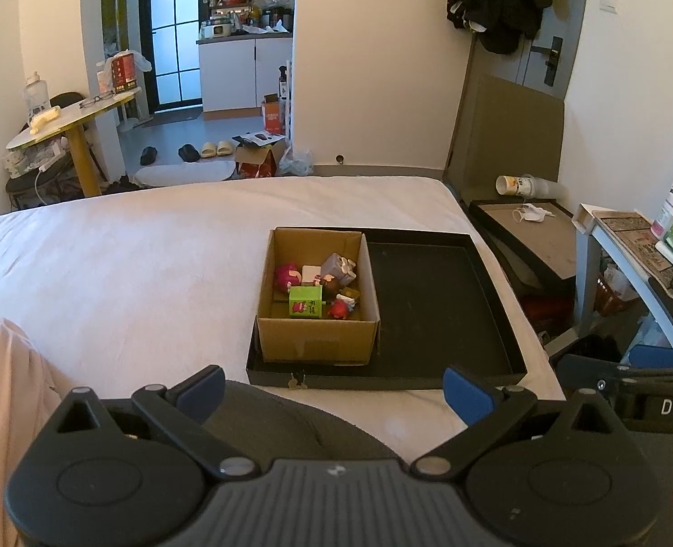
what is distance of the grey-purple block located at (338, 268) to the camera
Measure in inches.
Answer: I'd say 20.3 in.
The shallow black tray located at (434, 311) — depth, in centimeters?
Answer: I'd estimate 53.4 cm.
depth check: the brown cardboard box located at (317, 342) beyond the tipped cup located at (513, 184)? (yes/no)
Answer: No.
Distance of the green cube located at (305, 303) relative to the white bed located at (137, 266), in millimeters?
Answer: roughly 370 mm
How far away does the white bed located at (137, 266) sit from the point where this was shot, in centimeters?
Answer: Looks like 57.8 cm.
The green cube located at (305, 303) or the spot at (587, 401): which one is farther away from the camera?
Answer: It's the green cube located at (305, 303).
